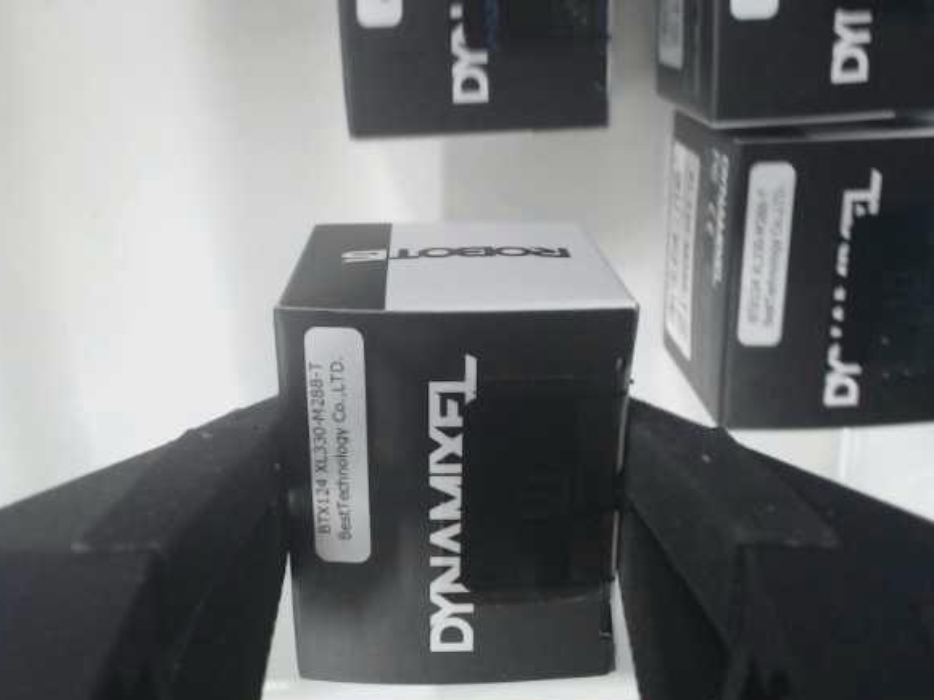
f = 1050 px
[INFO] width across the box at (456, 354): 4 centimeters
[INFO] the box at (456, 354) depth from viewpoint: 13 centimeters
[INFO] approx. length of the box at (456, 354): 7 centimeters
